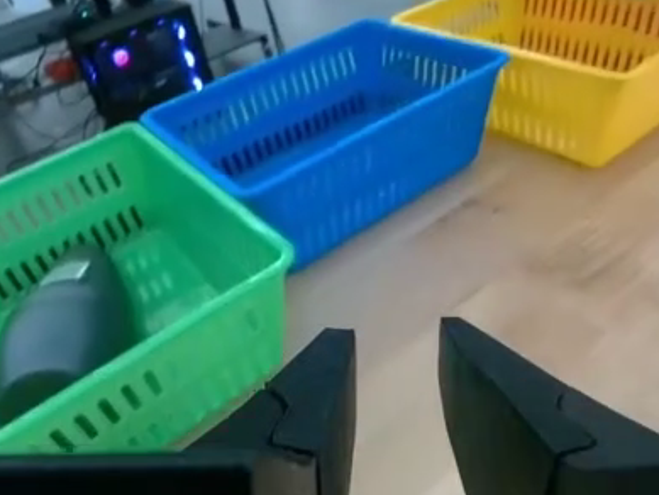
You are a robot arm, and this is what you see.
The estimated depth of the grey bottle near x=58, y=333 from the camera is 20.3 cm.
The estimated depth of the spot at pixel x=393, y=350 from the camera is 20.8 cm.
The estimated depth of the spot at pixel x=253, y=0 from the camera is 321.7 cm.
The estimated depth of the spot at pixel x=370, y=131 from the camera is 22.9 cm.
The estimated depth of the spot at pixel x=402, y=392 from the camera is 19.2 cm.
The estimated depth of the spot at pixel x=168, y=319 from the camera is 24.1 cm.
